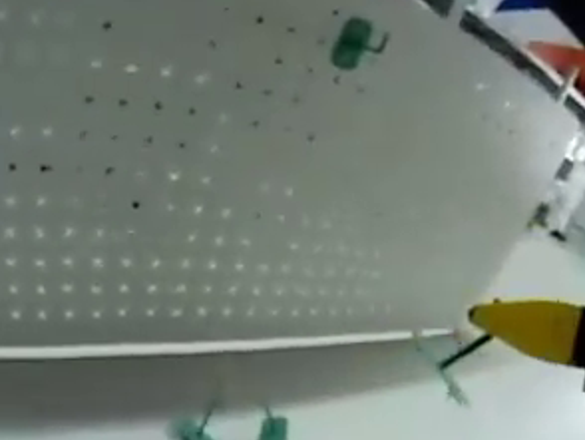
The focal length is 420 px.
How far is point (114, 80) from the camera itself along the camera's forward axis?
0.27 m

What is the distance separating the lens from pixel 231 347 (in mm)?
426

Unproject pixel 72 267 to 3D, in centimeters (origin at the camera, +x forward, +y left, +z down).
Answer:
(31.6, 18.3, 3.0)

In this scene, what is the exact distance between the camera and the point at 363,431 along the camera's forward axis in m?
0.37

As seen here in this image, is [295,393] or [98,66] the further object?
[295,393]

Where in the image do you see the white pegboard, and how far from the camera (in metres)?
(188, 158), 0.317 metres

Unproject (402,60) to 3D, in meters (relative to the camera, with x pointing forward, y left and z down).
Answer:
(0.343, -0.089, -0.142)

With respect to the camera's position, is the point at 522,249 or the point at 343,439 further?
the point at 522,249

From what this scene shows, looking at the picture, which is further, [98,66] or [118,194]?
[118,194]

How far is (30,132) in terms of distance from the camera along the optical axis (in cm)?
25.5

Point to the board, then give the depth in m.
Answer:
[353, 42], 0.319 m

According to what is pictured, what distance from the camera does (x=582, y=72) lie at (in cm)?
362.1

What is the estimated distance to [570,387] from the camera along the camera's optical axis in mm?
553

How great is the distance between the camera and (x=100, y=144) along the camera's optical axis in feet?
0.93

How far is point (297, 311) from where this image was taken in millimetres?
444

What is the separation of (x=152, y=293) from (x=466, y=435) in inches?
14.35

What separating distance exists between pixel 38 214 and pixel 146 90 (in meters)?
0.12

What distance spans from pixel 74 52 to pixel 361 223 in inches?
12.00

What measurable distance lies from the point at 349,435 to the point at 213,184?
0.853 ft
